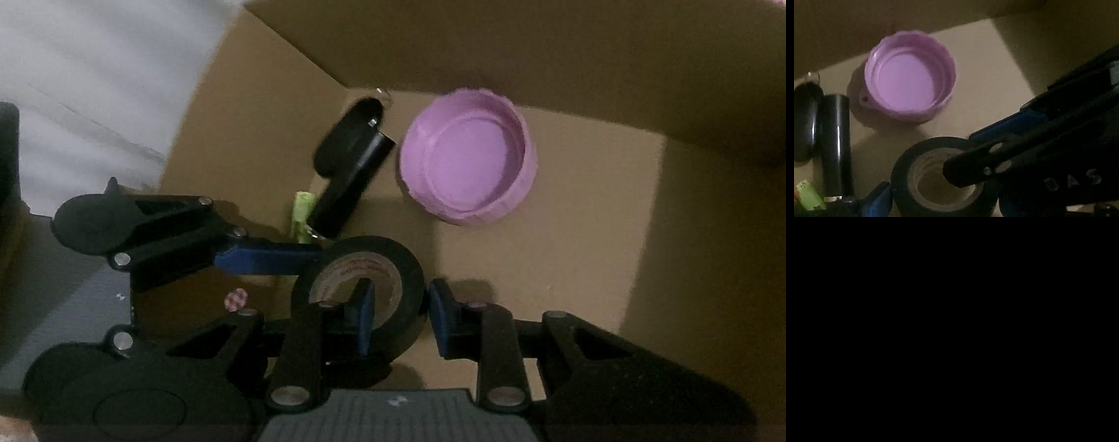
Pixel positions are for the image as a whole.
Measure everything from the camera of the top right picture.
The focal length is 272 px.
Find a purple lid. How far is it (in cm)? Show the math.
Location: (909, 80)
Edges: (866, 60), (952, 91)
Size in the image = sqrt((952 - 866)^2 + (91 - 60)^2) = 91 px
Real size ≈ 7.0 cm
Depth = focal length * real size / size in the image = 272 * 7.0 / 91 = 20.9 cm
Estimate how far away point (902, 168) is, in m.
0.15
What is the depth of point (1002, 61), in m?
0.25
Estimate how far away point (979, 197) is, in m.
0.14
